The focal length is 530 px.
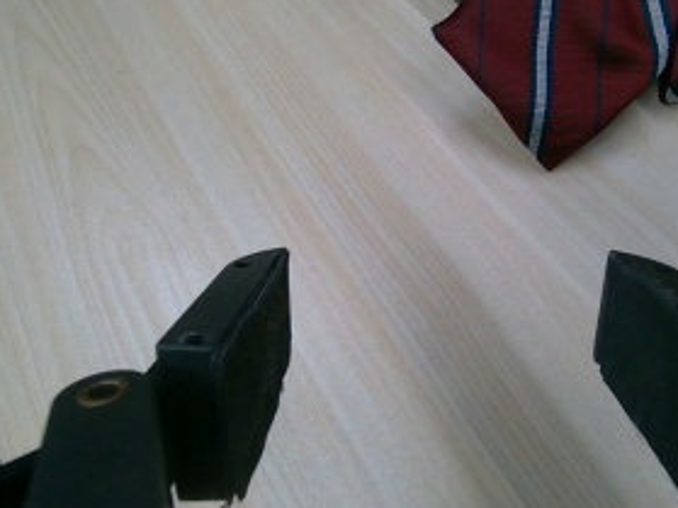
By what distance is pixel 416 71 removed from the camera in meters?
0.20

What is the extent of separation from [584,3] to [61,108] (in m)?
0.21

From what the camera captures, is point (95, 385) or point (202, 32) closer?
point (95, 385)

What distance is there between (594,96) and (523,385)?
0.303 ft

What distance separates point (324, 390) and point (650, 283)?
0.370ft

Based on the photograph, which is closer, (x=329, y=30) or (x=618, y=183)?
(x=618, y=183)

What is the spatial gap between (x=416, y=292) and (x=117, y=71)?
166mm

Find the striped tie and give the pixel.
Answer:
(659, 37)

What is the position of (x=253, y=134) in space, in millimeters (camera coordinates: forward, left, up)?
(209, 32, 46)

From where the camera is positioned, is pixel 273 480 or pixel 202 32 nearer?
pixel 273 480

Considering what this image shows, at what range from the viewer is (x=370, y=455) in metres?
0.16

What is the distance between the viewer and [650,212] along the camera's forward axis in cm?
15.9

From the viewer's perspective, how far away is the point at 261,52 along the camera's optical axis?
8.70 inches

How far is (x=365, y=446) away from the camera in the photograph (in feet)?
0.53

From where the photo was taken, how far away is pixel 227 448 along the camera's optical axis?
73 millimetres

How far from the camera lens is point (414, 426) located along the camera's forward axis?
16.0cm

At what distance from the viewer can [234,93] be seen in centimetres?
21.8

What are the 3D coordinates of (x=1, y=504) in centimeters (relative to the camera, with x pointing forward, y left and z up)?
(6.5, 3.8, -2.9)
